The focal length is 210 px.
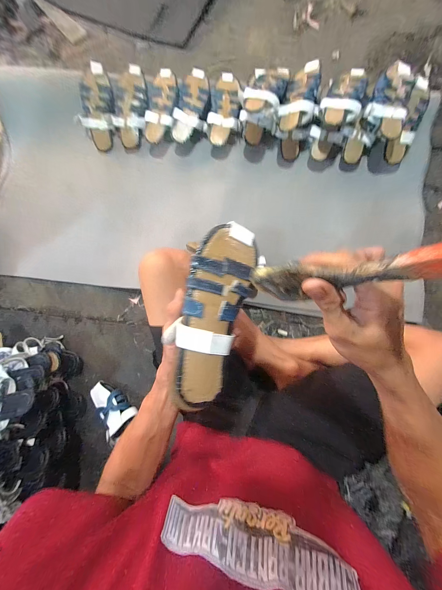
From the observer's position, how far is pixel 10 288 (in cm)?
69.3

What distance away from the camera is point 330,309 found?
195mm

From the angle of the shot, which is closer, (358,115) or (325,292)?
(325,292)

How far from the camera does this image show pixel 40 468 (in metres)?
0.537

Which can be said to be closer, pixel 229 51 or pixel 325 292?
pixel 325 292

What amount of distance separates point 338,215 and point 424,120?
360mm

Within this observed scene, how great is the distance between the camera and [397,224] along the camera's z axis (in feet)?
2.001

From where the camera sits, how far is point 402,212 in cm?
61.3

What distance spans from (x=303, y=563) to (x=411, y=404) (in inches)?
7.40

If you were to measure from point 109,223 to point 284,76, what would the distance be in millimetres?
682

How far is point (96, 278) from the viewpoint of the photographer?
72.4 cm

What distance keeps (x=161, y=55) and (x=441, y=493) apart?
4.148 feet

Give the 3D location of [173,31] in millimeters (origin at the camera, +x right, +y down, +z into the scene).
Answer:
(-170, -934, 738)

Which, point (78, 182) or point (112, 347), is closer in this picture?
point (112, 347)

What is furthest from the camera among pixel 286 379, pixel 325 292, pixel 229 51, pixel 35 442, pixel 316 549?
pixel 229 51

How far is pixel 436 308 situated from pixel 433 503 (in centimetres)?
56.8

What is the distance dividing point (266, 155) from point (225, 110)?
0.588ft

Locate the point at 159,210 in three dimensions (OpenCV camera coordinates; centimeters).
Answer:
(-20.1, -27.5, 67.9)

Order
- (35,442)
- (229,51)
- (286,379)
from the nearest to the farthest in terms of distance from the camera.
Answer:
1. (286,379)
2. (35,442)
3. (229,51)

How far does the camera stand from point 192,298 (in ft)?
0.810

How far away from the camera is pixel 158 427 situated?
1.061 feet

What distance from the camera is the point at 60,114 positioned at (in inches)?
26.92

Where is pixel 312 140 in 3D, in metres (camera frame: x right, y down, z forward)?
(0.277, -0.467, 0.629)
